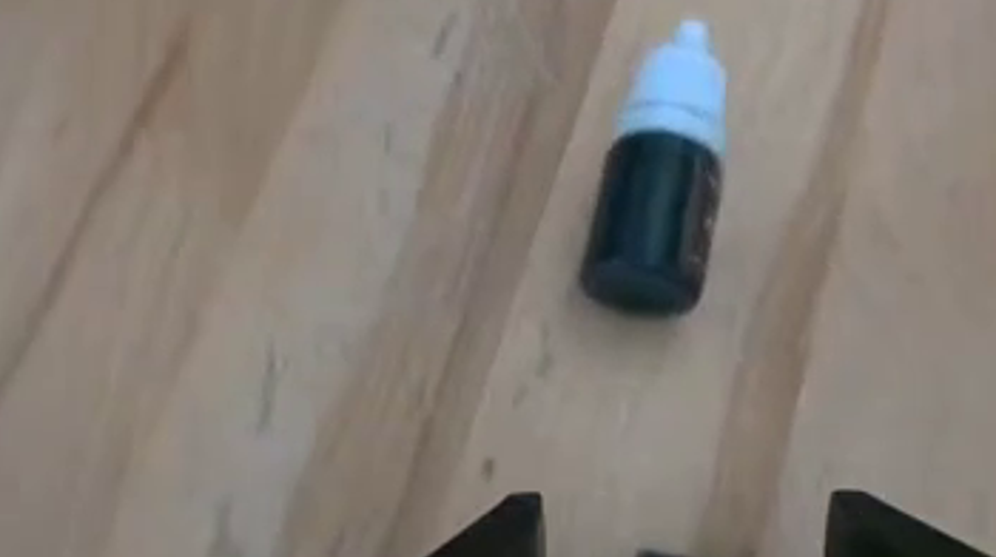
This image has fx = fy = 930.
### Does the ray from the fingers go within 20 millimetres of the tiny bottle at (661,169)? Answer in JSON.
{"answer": false}

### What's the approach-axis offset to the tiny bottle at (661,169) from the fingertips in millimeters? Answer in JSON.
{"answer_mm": 46}

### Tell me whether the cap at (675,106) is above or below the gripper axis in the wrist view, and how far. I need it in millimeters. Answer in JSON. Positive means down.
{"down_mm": -44}

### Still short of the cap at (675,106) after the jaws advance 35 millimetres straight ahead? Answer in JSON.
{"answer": true}

